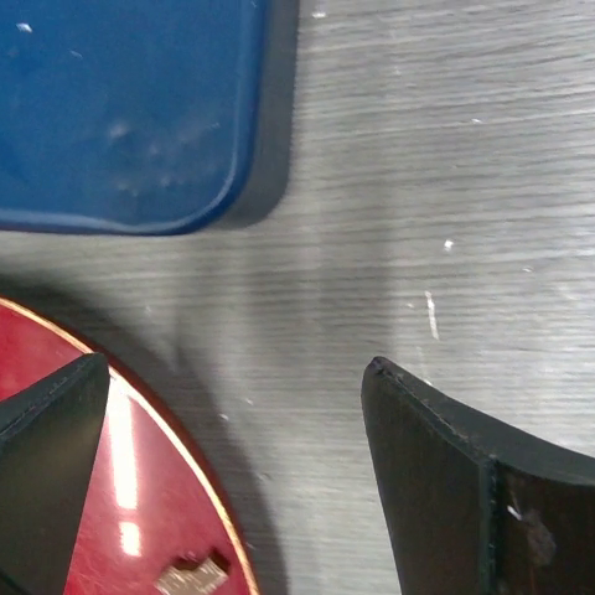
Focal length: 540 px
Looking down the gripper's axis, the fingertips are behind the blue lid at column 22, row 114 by 5.1cm.
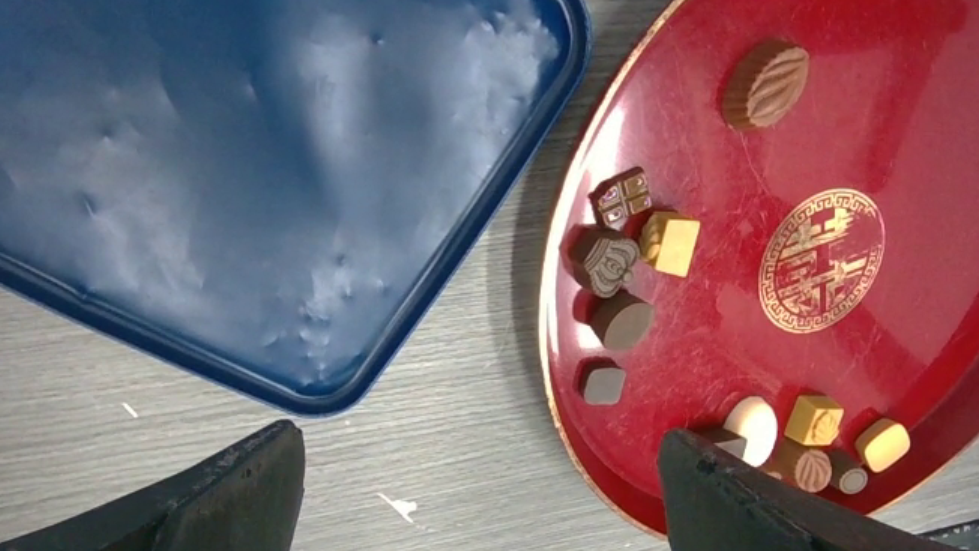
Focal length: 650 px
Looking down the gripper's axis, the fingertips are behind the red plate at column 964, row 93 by 19.8cm.
